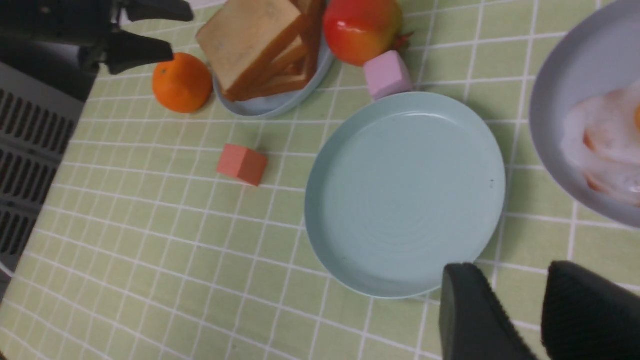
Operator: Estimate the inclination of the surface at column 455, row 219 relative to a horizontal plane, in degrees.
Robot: ~1 deg
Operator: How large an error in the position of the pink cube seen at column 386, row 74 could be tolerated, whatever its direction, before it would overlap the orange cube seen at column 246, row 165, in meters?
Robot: ~0.148 m
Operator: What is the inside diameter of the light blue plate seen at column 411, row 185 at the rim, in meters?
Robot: ~0.177 m
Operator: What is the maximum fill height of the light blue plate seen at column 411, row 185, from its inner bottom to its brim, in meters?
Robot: ~0.016 m
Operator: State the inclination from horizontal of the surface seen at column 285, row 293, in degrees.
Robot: ~0 deg
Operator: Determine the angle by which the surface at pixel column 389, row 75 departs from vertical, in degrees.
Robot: ~86 deg
